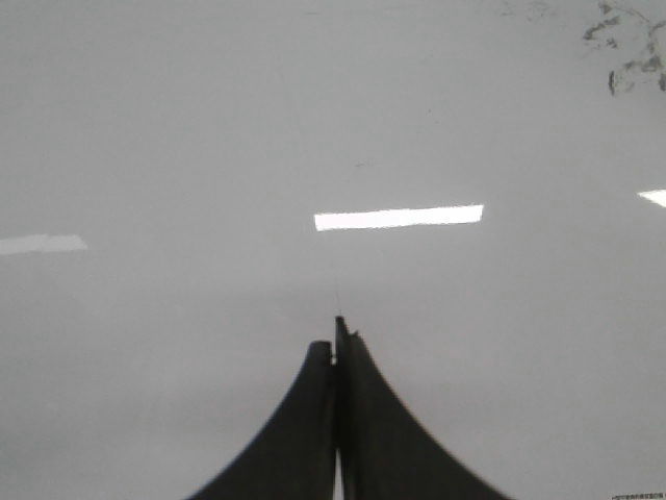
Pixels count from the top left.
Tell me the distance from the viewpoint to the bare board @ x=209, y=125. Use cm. It's roughly 33.0 cm from the lens.
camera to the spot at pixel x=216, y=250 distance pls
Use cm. It's roughly 32.7 cm from the lens.
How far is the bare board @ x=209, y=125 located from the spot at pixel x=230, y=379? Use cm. It comes to 16.2 cm.
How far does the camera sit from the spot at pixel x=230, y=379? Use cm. That's 32.4 cm.
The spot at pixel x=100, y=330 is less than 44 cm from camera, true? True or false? True
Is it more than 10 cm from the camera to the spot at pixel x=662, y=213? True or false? True
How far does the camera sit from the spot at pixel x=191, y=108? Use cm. 33.1 cm from the camera.
